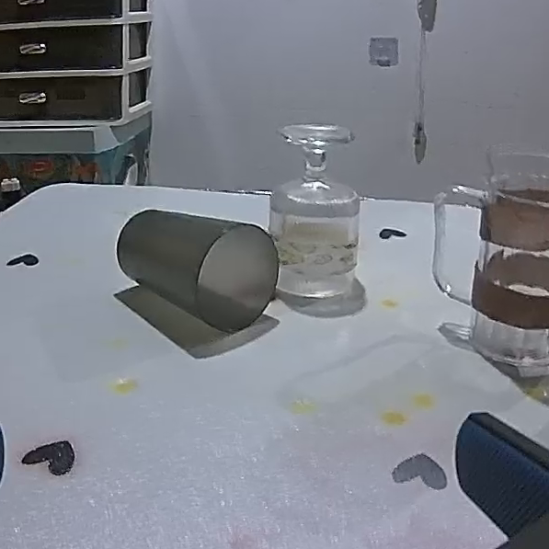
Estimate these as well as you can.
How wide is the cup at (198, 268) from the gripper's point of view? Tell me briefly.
Width-wise, the cup at (198, 268) comes in at 6.7 centimeters.

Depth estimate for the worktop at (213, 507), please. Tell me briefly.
In camera coordinates, the worktop at (213, 507) has a depth of 30.8 centimeters.

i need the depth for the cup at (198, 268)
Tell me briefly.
The camera is separated from the cup at (198, 268) by 44.1 centimeters.

